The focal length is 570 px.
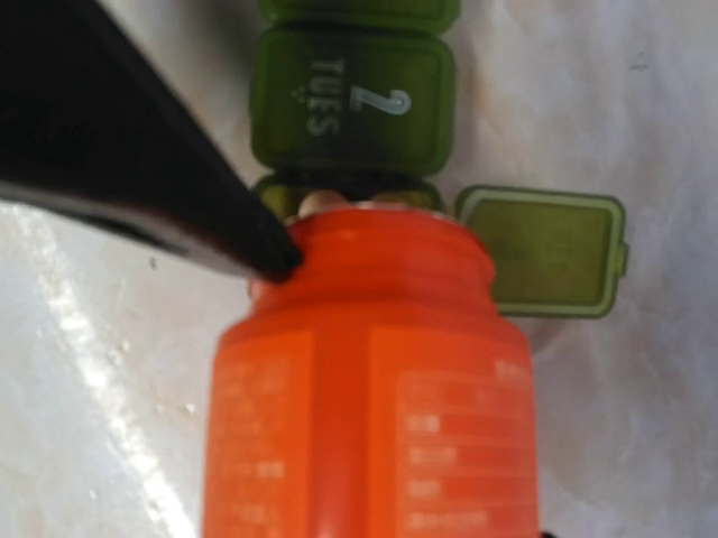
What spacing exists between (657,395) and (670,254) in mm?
42

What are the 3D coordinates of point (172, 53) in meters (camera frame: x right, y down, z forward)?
(-0.043, -0.052, 0.128)

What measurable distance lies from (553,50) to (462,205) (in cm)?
5.5

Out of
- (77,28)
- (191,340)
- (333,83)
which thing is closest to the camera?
(77,28)

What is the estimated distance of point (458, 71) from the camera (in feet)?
0.449

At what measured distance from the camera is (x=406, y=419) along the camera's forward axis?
0.064 metres

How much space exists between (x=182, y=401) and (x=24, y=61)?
119 millimetres

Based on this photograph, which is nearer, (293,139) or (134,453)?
(293,139)

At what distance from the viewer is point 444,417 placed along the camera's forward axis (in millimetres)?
65

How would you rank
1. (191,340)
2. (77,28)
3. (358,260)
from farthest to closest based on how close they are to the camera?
(191,340) > (358,260) > (77,28)

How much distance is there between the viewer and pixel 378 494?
0.062m

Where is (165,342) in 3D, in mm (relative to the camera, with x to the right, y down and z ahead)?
(-47, 18, 137)

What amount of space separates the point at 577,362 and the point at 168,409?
4.33 inches

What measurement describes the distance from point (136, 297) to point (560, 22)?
0.424 ft

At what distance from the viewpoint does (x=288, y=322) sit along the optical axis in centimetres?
7.1

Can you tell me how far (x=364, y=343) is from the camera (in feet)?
0.219

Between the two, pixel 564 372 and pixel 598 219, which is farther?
pixel 564 372

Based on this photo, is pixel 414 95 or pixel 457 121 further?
pixel 457 121

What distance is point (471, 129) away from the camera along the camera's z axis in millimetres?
139

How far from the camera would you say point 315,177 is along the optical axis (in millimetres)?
114

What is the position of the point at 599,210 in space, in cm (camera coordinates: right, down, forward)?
(5.6, -1.3, 12.4)

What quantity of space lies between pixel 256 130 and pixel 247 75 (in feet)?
0.094

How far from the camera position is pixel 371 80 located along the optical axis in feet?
0.363
